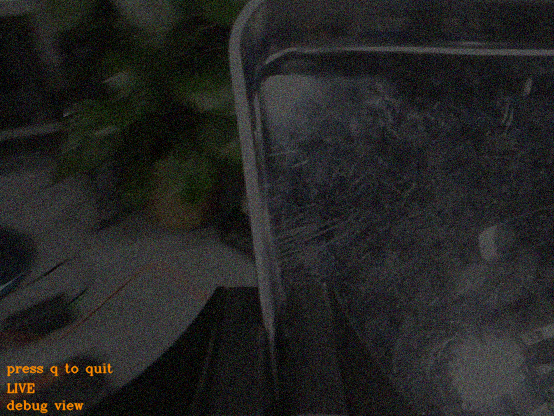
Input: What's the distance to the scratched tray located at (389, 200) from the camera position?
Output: About 17.2 centimetres.
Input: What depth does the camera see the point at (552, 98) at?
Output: About 18.9 centimetres.
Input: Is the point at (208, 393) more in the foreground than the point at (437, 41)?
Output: Yes.
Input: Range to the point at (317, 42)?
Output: About 17.7 centimetres.
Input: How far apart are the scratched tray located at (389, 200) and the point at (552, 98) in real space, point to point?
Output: About 9.0 centimetres.
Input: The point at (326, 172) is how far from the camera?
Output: About 16.5 centimetres.
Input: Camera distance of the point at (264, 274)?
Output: About 11.0 centimetres.
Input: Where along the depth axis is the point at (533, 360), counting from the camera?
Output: About 17.3 centimetres.
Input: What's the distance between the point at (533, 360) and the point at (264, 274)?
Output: About 13.4 centimetres.
